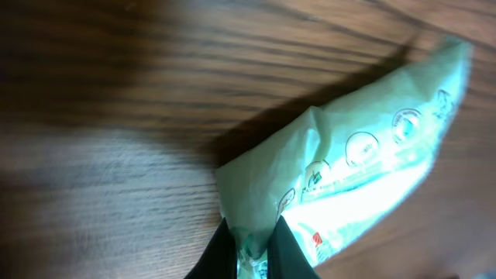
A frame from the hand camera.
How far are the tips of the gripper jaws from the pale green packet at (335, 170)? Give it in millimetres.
40 mm.
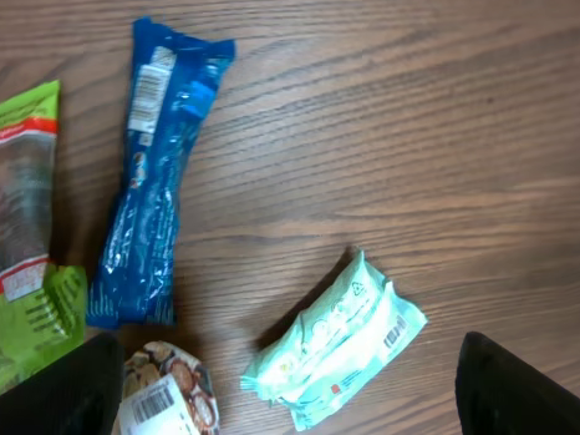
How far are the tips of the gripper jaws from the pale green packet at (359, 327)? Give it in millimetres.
190 mm.
